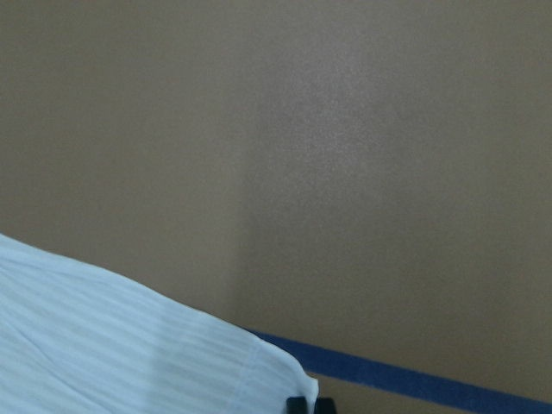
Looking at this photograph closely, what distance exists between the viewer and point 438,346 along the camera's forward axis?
0.534ft

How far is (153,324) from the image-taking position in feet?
0.538

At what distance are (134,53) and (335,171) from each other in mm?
117

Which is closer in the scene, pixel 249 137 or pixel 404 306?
pixel 404 306

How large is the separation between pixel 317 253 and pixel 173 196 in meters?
0.069

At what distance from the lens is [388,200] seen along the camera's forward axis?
0.591ft

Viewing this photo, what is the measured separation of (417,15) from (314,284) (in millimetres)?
150

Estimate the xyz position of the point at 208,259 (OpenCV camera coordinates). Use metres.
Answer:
(-0.030, 0.023, 0.172)

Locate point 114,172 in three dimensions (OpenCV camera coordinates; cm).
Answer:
(-7.5, -1.5, 18.3)

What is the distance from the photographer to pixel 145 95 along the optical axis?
0.639 ft

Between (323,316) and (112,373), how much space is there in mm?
88

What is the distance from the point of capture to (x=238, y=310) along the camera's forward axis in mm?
166

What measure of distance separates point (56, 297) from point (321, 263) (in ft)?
0.368

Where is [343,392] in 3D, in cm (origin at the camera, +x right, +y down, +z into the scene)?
(2.6, 7.4, 15.8)

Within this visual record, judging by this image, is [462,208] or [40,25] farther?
[40,25]

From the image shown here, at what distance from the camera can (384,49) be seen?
20.3 cm

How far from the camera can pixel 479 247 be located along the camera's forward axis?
174mm

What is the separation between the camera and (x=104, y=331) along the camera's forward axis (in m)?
0.163

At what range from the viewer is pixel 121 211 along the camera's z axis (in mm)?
178

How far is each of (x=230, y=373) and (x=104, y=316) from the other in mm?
57

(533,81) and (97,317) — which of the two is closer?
(97,317)
